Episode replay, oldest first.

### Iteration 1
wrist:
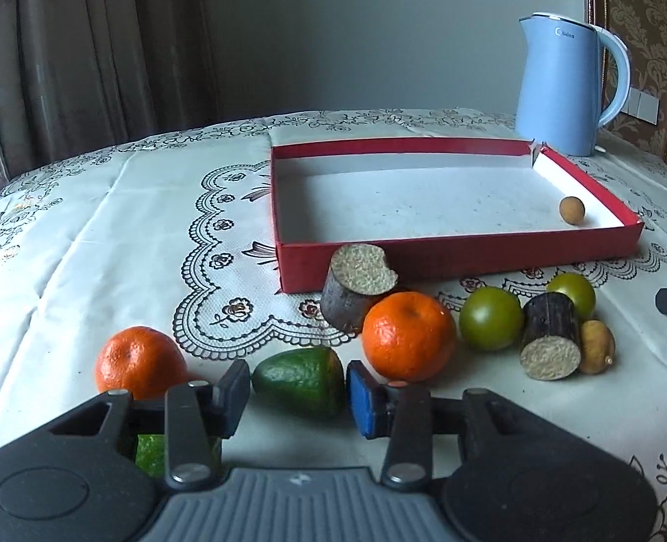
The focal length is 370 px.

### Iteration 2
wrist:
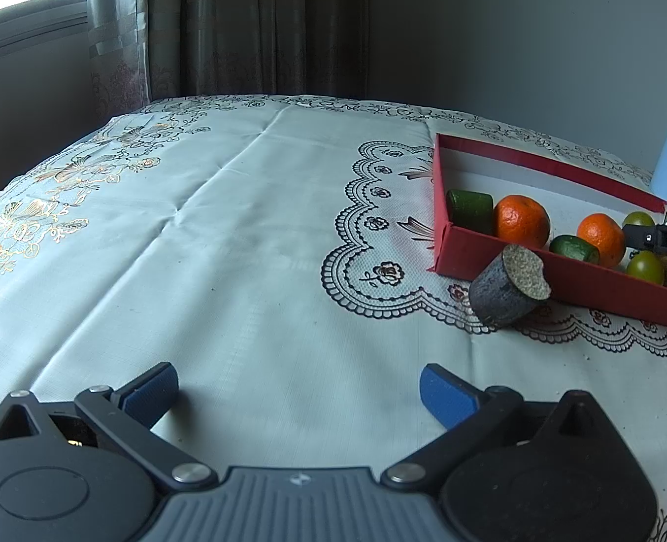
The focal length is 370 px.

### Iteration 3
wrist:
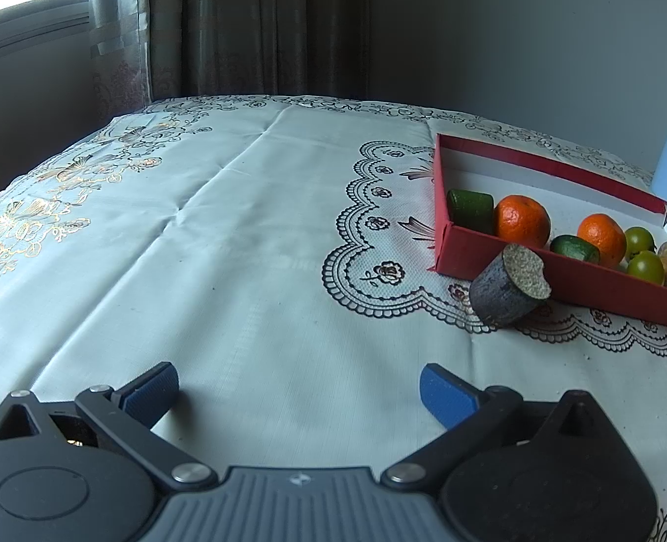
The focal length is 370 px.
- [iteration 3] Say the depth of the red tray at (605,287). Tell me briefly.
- It's about 0.18 metres away.
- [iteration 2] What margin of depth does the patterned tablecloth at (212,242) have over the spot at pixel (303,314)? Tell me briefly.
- The patterned tablecloth at (212,242) is farther by 0.04 metres.
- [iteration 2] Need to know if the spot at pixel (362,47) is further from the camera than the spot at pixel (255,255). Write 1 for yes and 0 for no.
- 1
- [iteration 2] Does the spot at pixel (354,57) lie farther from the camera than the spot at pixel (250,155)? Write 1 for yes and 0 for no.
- 1
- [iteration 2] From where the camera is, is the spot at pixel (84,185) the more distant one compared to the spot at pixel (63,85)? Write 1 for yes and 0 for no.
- 0
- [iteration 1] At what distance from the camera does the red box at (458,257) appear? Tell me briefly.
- I'd estimate 0.21 metres.
